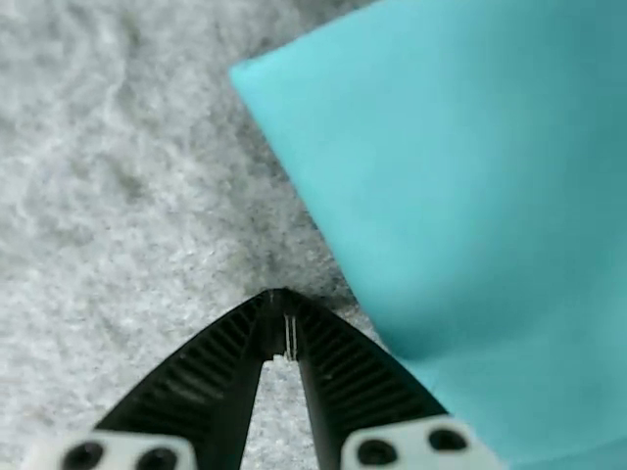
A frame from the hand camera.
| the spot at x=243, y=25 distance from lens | 10 centimeters |
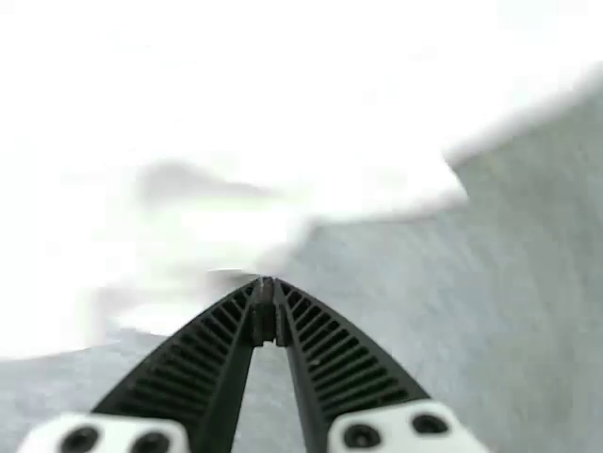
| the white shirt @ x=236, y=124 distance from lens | 18 centimeters |
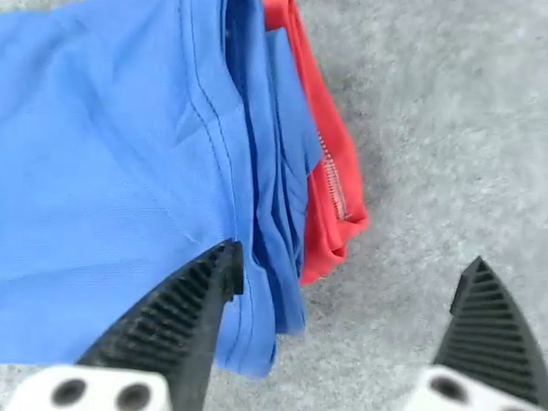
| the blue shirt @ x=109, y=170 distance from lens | 18 centimeters |
